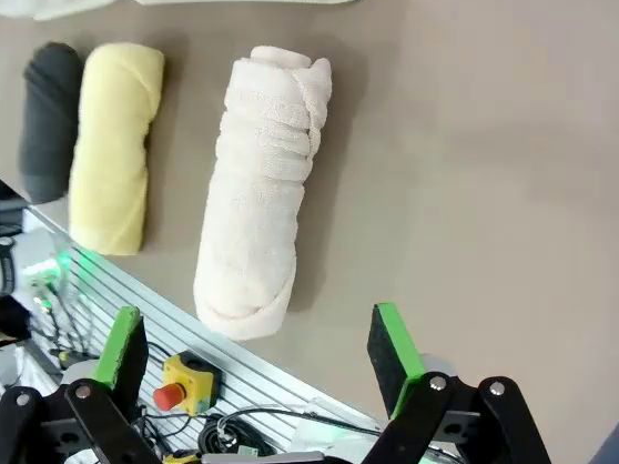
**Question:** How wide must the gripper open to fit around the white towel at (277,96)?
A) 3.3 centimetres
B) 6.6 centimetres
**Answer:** B)

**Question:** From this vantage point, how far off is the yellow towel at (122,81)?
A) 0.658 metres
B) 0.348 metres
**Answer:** B)

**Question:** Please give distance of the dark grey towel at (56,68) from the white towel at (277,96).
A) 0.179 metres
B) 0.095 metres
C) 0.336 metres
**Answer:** C)

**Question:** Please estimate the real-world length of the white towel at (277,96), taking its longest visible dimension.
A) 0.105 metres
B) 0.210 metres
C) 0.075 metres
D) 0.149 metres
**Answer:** B)

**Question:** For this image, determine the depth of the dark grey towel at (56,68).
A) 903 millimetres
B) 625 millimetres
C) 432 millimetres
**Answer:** C)

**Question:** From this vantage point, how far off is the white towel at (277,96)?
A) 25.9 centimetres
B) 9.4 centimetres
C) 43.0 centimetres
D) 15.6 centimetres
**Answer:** A)

